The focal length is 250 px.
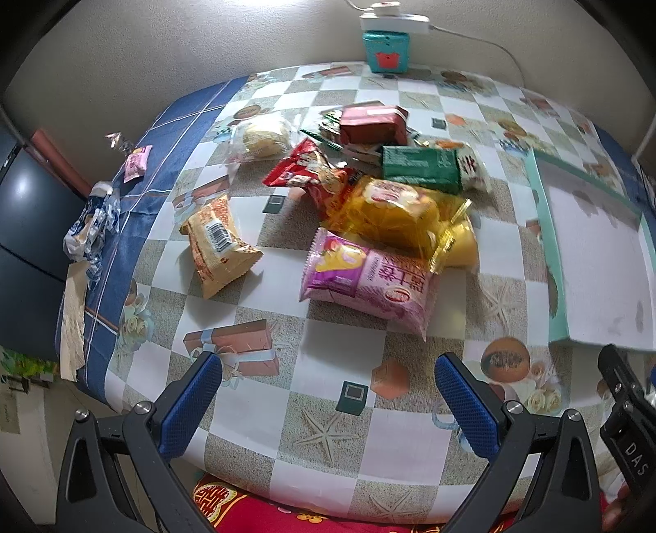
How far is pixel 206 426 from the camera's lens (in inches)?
7.11

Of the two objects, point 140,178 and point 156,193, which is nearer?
point 156,193

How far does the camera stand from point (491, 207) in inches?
8.35

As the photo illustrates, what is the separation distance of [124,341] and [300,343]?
0.230m

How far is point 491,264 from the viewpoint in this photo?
19.3cm

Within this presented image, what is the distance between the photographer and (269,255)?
23.3 cm

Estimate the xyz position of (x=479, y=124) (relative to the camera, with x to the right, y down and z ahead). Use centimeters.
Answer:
(21.6, -22.3, 25.6)

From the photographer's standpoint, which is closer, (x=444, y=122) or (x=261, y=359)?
(x=261, y=359)

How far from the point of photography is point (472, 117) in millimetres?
262

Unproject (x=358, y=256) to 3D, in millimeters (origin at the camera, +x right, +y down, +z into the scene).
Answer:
(23, -18, 179)

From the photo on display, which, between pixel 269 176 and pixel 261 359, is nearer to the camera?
pixel 261 359

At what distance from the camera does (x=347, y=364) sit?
0.612 feet

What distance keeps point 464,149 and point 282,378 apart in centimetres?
27.9

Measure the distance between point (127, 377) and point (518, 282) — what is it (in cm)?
42.4

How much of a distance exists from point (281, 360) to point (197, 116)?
0.494 meters

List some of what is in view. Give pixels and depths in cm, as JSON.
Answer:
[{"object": "yellow cellophane bag", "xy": [393, 209], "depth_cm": 16.6}, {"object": "red crinkled wrapper", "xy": [308, 172], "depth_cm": 21.0}, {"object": "dark red box", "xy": [373, 122], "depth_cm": 20.5}, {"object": "pink packet", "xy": [369, 287], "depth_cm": 16.9}, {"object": "tabletop", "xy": [381, 444], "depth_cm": 15.8}, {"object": "barcode", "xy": [217, 245], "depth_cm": 20.7}]

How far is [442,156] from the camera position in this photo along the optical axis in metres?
0.190

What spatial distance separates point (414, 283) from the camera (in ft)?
0.549
